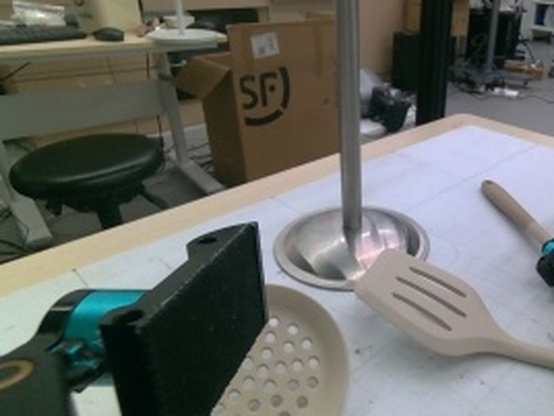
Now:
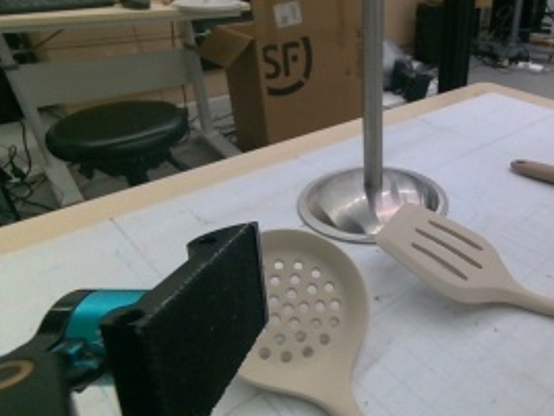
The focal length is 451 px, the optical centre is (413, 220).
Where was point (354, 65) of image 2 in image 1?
[332, 94]
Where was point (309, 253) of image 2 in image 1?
[284, 307]
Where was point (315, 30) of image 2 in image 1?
[292, 60]
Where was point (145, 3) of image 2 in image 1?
[119, 35]
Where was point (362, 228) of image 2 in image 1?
[342, 273]
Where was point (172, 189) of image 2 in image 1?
[141, 234]
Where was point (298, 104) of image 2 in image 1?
[276, 133]
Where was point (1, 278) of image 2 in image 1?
out of view
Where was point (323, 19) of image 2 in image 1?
[301, 50]
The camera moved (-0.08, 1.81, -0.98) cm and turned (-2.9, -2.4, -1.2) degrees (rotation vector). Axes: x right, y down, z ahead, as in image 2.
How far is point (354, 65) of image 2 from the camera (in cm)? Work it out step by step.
Same point in image 1: (332, 94)
Lens distortion: small
Without the rotation = (332, 94) rotated by (2.9, 2.4, 1.2) degrees = (353, 68)
Shift in y = 68 − 65 = 3 px, too small to triangulate
Depth by eye ≈ 194.6 cm
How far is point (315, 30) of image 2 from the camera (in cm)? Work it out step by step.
Same point in image 1: (292, 60)
Lens distortion: small
Without the rotation = (292, 60) rotated by (2.9, 2.4, 1.2) degrees = (314, 33)
Shift in y = 33 − 30 = 3 px, too small to triangulate
Depth by eye ≈ 175.2 cm
